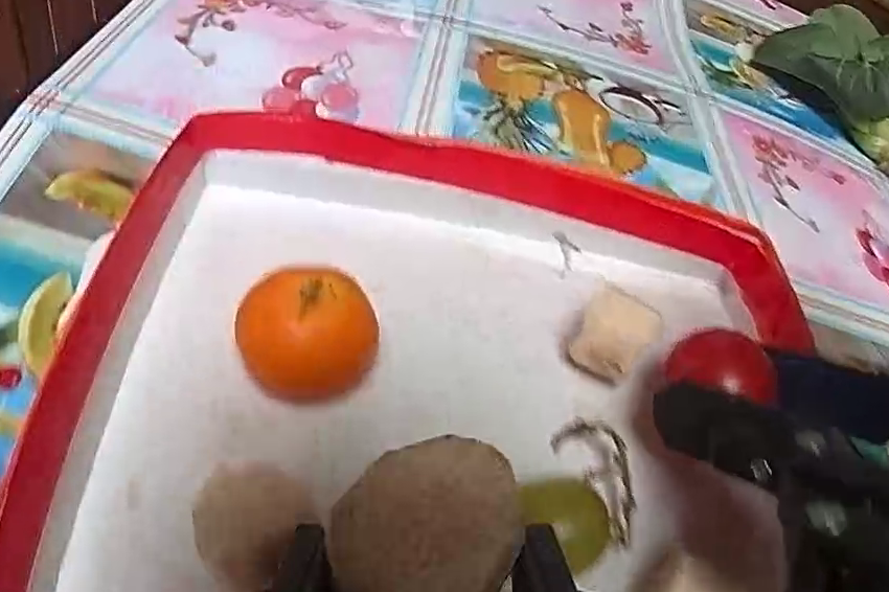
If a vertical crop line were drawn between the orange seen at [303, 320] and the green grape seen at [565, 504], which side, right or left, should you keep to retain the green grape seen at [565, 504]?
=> right
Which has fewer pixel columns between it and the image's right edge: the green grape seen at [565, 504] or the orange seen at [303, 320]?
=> the green grape
